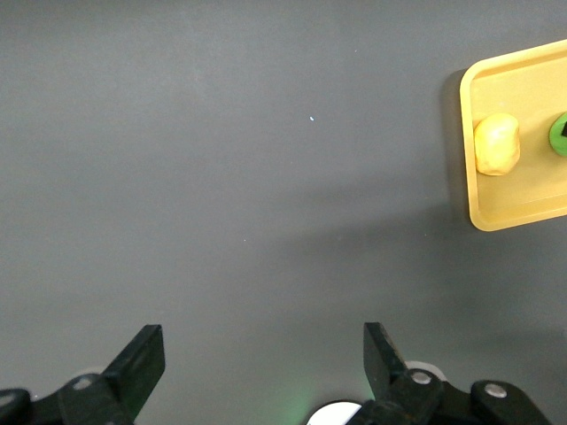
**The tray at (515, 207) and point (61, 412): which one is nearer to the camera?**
point (61, 412)

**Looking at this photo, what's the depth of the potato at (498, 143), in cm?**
49.3

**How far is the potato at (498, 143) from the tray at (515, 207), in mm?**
137

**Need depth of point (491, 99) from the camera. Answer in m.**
0.515

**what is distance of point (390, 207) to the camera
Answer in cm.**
56.4

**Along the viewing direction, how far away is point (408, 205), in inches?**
22.2

